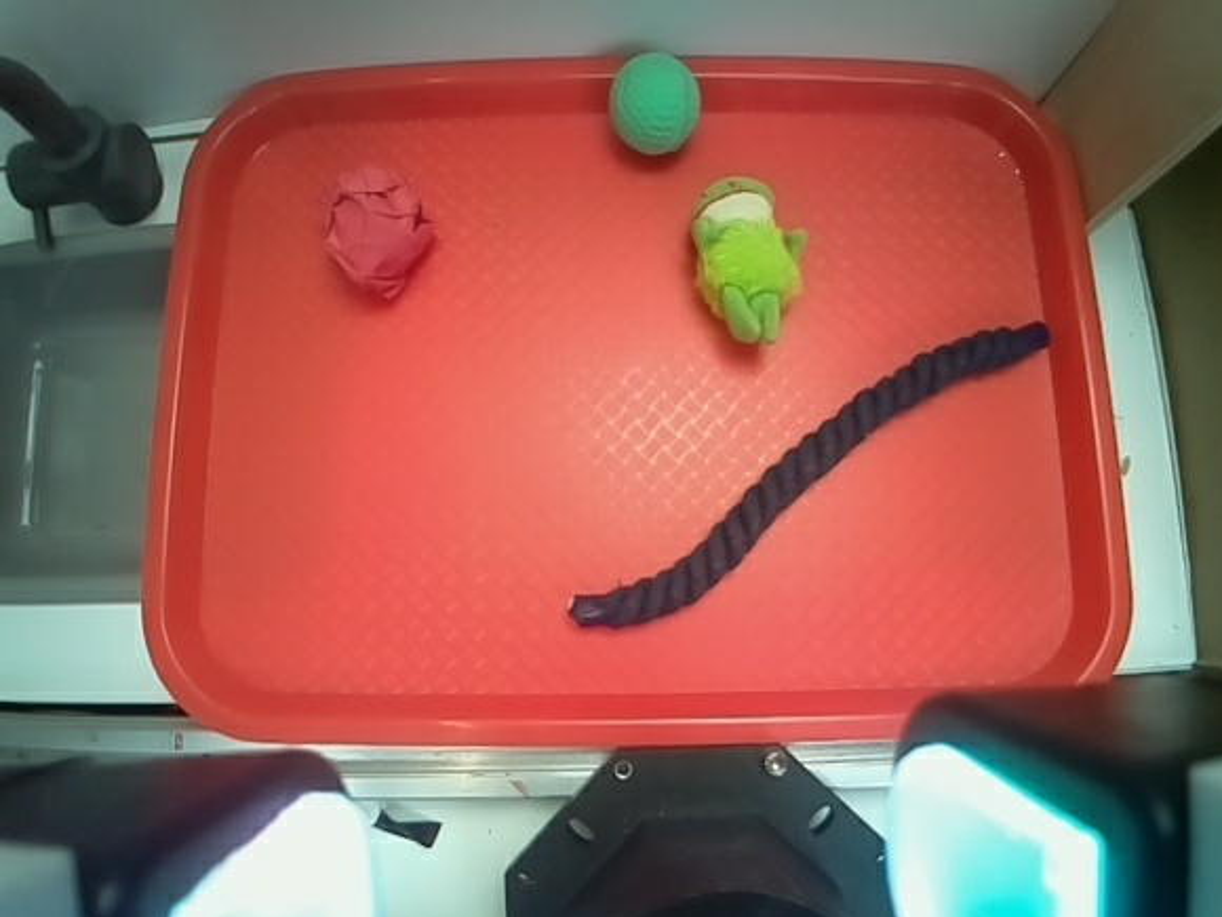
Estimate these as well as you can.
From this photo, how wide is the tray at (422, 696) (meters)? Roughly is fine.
0.25 meters
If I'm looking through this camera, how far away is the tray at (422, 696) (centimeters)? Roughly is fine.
28 centimeters
